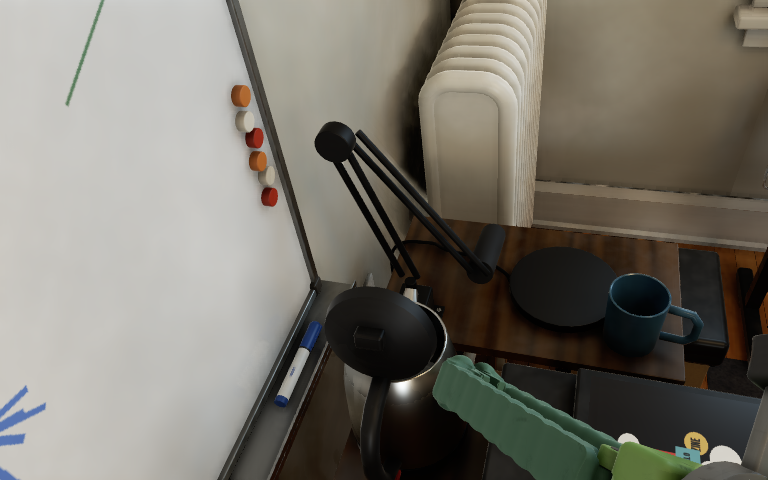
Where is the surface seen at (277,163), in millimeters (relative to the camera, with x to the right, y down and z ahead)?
(-137, -98, 783)

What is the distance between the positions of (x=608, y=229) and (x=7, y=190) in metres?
1.907

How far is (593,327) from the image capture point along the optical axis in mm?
915

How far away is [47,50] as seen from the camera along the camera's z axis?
0.435 meters

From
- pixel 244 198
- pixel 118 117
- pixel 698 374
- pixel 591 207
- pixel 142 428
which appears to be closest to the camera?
pixel 118 117

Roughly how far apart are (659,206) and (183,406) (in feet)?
5.557

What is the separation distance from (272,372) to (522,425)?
55.0 cm

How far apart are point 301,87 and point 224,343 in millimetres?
373

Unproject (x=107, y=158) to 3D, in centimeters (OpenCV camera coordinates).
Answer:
(-22.8, -6.7, 50.3)

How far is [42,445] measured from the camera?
472 mm

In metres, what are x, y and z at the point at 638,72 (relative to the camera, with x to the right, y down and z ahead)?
(0.694, -0.457, 1.659)

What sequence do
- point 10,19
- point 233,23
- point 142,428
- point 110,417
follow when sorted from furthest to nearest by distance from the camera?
point 233,23
point 142,428
point 110,417
point 10,19

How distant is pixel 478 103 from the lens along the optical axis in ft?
3.724

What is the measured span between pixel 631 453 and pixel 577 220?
1.867 meters

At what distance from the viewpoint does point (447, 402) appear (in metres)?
0.441

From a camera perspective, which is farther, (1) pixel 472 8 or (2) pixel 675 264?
(1) pixel 472 8

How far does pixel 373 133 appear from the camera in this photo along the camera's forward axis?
118.2cm

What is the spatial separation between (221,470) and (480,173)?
0.766 metres

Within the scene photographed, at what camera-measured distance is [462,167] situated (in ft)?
4.104

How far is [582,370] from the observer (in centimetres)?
69.1

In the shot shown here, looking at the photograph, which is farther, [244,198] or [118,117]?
[244,198]

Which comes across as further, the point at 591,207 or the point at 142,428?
the point at 591,207

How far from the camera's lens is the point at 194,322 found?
65.1cm
